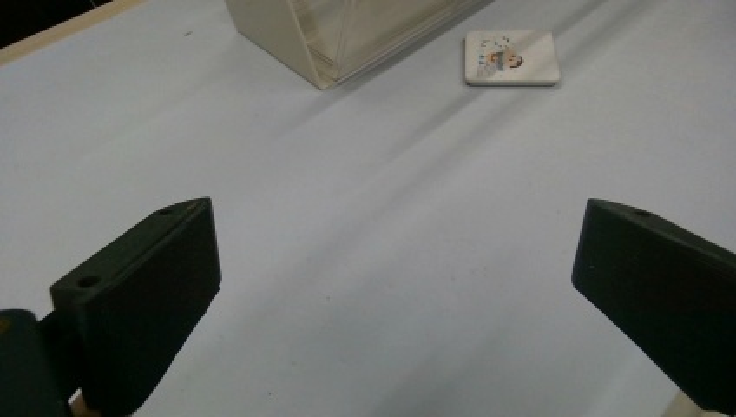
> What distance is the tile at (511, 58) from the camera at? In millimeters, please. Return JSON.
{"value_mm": 252}
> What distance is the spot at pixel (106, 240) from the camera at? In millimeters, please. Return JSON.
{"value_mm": 207}
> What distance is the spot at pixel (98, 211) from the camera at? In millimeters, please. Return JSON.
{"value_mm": 222}
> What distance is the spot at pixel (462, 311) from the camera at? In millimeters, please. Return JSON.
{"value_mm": 163}
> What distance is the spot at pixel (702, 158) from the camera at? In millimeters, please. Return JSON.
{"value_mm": 194}
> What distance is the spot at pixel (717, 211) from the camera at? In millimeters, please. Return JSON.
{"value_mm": 176}
